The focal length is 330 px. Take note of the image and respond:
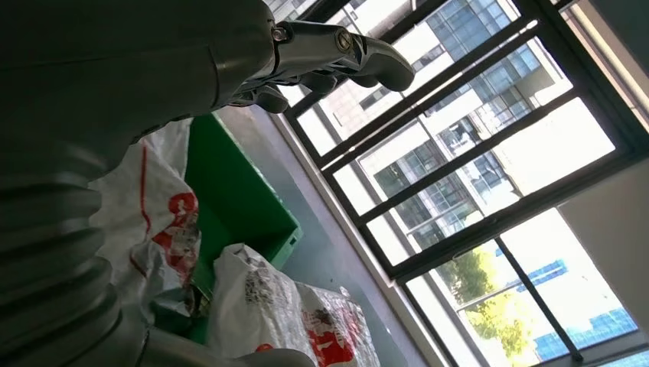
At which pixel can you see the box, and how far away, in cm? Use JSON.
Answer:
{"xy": [229, 198], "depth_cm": 52.1}

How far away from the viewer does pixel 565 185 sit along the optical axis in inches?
92.26

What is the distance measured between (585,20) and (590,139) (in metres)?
0.791

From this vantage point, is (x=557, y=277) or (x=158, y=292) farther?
(x=557, y=277)

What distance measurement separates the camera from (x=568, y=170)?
2.340m

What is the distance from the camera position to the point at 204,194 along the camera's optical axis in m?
0.523

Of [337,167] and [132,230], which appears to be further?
[337,167]

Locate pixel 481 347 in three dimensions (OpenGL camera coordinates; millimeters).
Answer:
(1332, -1375, -2795)

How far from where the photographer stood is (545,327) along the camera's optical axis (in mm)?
2606

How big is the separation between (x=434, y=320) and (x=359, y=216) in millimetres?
1130

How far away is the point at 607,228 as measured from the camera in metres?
2.336

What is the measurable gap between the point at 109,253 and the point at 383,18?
2.821 meters

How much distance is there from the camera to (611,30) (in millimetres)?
2140

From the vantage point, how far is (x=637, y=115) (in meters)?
2.116

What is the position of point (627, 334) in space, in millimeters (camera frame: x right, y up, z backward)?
(2205, -1080, -2388)

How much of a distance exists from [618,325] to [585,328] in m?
0.198

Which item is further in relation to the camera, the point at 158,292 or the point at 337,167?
the point at 337,167

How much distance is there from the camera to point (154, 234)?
331mm
